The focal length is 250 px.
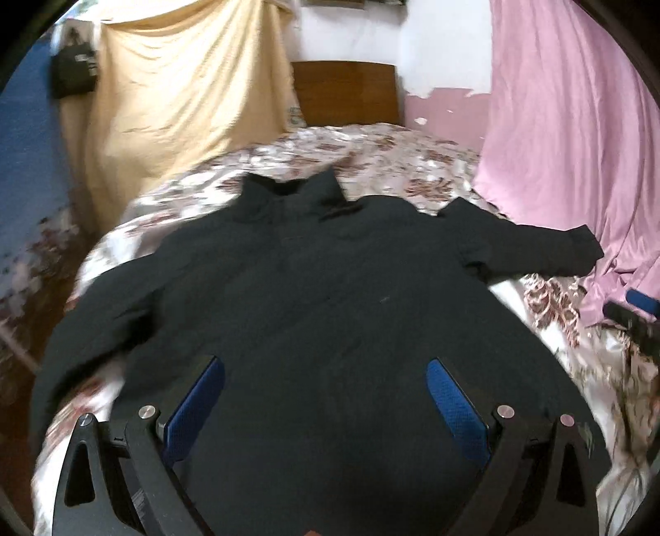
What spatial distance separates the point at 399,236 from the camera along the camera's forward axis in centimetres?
40.8

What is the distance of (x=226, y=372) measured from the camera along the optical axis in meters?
0.232

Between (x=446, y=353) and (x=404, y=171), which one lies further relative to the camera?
(x=404, y=171)

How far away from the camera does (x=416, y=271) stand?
344mm

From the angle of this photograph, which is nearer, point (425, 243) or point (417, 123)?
point (425, 243)

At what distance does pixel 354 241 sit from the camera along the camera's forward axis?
1.325 ft

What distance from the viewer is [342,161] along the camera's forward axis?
77.9cm

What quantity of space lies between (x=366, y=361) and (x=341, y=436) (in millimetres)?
84

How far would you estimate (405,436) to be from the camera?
0.586 feet

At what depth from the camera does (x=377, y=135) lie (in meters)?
1.200

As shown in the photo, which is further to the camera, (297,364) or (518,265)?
(518,265)

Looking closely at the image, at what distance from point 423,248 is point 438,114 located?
1289 millimetres

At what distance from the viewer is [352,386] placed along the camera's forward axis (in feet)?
0.732

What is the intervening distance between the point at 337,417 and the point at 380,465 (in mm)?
57

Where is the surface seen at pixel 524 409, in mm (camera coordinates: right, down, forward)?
(186, 115, 164)

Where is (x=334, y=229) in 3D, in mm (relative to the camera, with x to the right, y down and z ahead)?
(13, -99, 431)

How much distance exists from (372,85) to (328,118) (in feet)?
1.325

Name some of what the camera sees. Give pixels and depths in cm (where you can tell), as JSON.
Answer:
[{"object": "bed", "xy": [371, 152], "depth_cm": 86.4}, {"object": "pink cloth", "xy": [569, 144]}, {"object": "headboard", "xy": [344, 92], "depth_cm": 127.9}]
